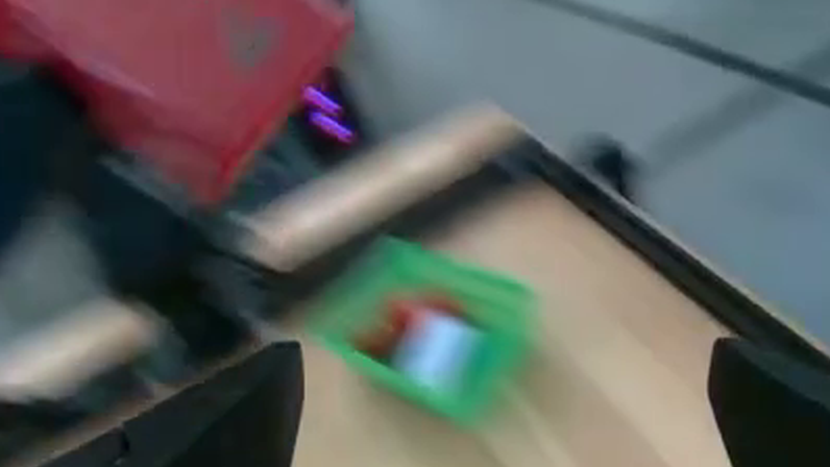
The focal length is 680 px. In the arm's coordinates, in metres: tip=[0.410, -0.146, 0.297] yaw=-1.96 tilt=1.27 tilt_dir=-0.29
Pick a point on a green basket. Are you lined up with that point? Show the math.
Green basket: at (426, 342)
Where the gripper would land if lowered straight down: below the image
Offset right in the image ~ -0.123 m
Offset up in the image ~ 0.293 m
Image right, in the arm's axes = (cos(yaw), sin(yaw)) = (cos(-1.96), sin(-1.96)) = (-0.379, -0.925)
Image up, in the arm's axes = (-sin(yaw), cos(yaw)) = (0.925, -0.379)
Move = offset right * image right + offset up * image up = -0.123 * (-0.379, -0.925) + 0.293 * (0.925, -0.379) = (0.318, 0.003) m
Target = tip + move = (0.410, -0.146) + (0.318, 0.003) = (0.728, -0.143) m
Length of the move = sqrt(0.318**2 + 0.003**2) = 0.318 m
Lined up (within 0.02 m)? 0.318 >= 0.02, so no
